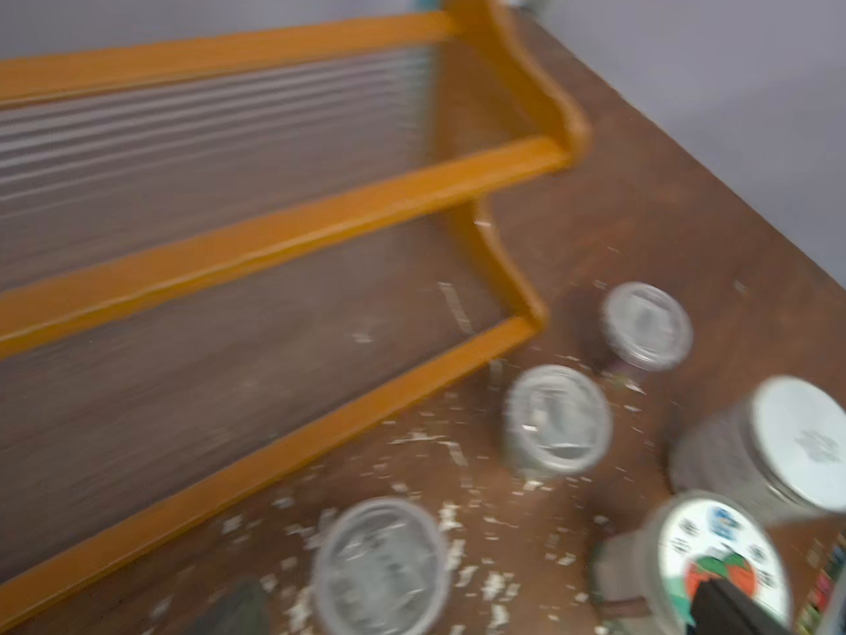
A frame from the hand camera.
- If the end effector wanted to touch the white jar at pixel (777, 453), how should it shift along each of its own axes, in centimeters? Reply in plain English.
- The gripper should go 19.0 cm to the right, 9.0 cm down and 15.7 cm forward.
